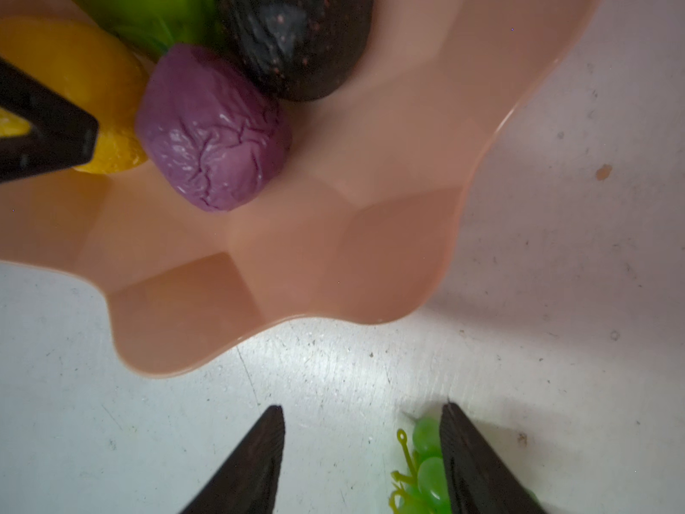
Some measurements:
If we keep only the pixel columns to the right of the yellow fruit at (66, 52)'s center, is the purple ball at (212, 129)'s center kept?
yes
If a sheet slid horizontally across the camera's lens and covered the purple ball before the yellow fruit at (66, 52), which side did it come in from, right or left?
right
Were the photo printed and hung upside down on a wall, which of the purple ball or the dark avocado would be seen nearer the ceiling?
the purple ball
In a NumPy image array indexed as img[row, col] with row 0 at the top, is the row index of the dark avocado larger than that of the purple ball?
no
